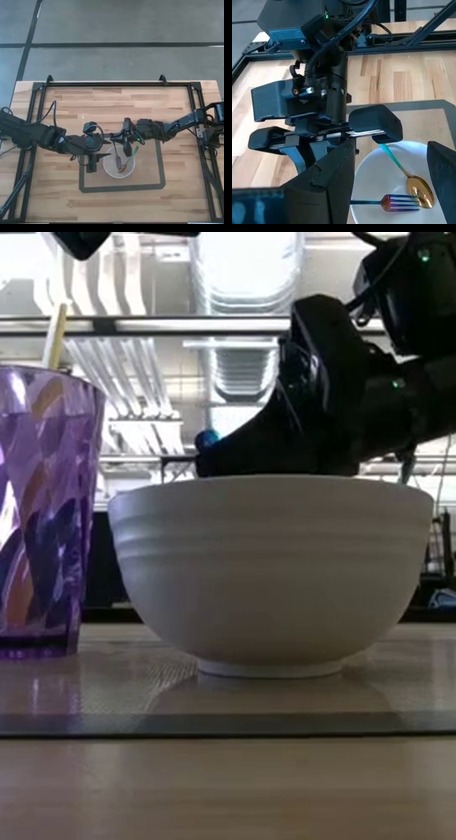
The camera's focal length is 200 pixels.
Q: How far ahead of the fingertips is the iridescent fork at (388, 201), measured along the gripper's pointing direction?
A. 12.8 cm
B. 6.0 cm
A: A. 12.8 cm
Q: What's the hand-relative offset to the spoon at (418, 190)?
A. left by 5.5 cm, then down by 15.6 cm, then forward by 14.8 cm
B. right by 5.5 cm, then up by 15.6 cm, then forward by 14.8 cm
C. left by 5.5 cm, then up by 15.6 cm, then forward by 14.8 cm
D. right by 5.5 cm, then down by 15.6 cm, then forward by 14.8 cm
A: D. right by 5.5 cm, then down by 15.6 cm, then forward by 14.8 cm
